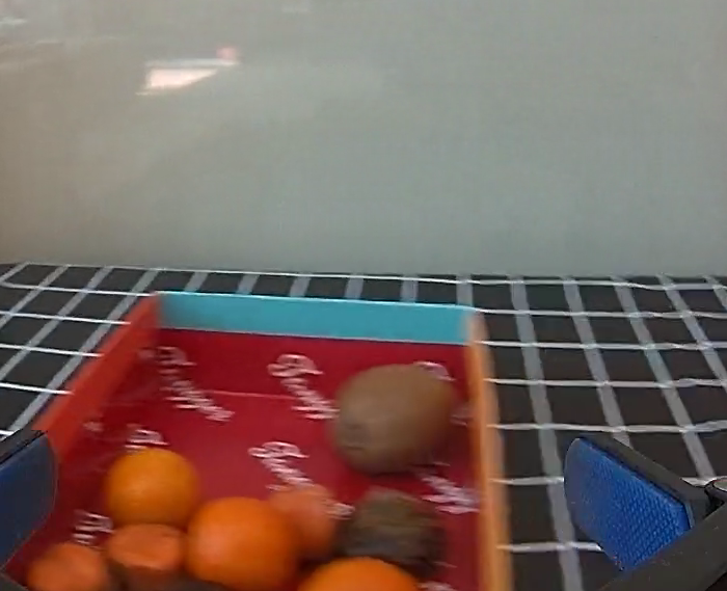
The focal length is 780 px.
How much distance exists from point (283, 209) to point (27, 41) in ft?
0.83

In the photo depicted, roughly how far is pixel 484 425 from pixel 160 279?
33.7cm

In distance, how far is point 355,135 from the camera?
0.57 meters

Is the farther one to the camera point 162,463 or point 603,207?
point 603,207

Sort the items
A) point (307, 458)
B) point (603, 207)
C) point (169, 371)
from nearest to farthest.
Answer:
point (307, 458), point (169, 371), point (603, 207)

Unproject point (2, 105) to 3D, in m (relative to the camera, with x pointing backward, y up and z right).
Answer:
(-0.586, 0.157, -0.302)

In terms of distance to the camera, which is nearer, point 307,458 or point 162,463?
point 162,463

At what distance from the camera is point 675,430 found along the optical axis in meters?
0.37

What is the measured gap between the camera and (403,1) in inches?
21.04

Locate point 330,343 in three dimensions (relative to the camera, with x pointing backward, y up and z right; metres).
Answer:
(-0.392, -0.024, -0.016)

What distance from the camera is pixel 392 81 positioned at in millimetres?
557

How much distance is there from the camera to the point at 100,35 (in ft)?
1.84

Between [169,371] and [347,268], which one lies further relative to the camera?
[347,268]

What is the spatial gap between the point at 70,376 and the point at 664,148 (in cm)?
45.0

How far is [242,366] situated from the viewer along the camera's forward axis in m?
0.40

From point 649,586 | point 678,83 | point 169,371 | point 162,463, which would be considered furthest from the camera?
point 678,83

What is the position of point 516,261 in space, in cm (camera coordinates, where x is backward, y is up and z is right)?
(-59.9, 2.6, 12.0)

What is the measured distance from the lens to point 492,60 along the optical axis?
0.55 m

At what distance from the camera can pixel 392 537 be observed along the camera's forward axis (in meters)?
0.27

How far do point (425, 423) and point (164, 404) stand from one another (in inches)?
5.67

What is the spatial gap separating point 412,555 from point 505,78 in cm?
38.6

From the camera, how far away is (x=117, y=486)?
11.16 inches

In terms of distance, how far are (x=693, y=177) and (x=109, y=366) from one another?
0.45 metres
